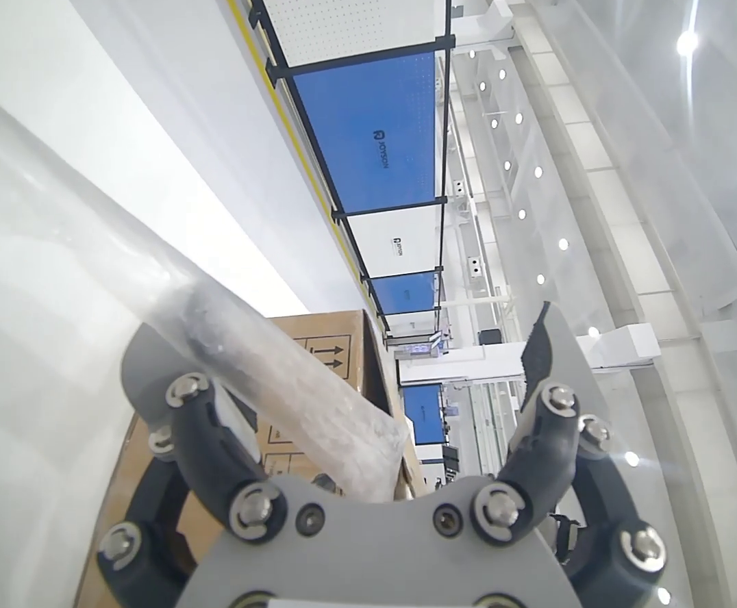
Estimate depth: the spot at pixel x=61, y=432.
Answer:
183mm
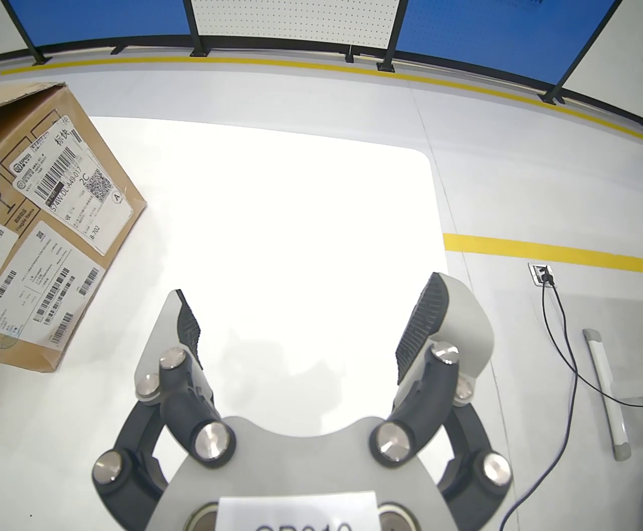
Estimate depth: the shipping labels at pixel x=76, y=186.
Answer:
235mm
